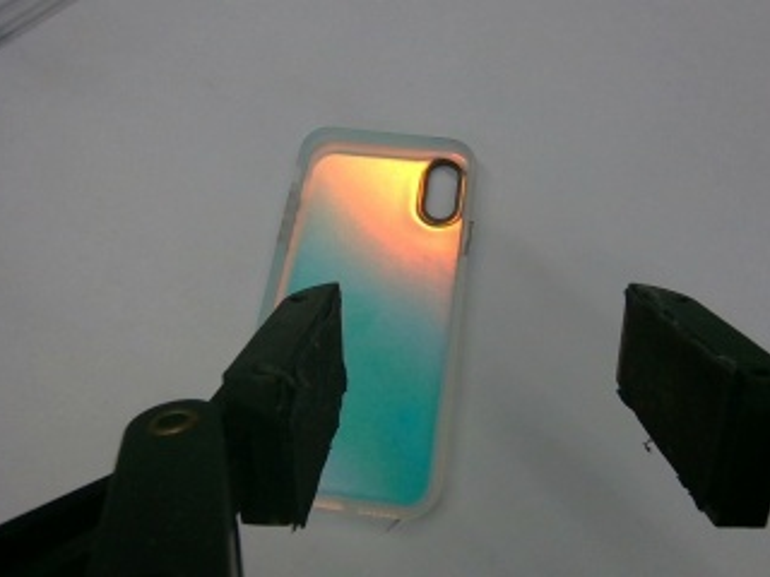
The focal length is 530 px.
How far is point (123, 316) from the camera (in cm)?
19.8
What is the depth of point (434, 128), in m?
0.229
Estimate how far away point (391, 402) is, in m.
0.190
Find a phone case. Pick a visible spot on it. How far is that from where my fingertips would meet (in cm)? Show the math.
Where the fingertips would meet: pixel (478, 318), depth ~ 11.2 cm
Phone case: pixel (364, 239), depth ~ 21.1 cm
Ahead = object depth - fingertip depth = 21.1 - 11.2 = 9.9 cm
Right of the fingertips ~ -3.8 cm
Down from the fingertips ~ -2.6 cm
Straight-line distance = sqrt(ahead**2 + right**2 + down**2) = sqrt(9.9**2 + (-3.8)**2 + (-2.6)**2) = 10.9 cm
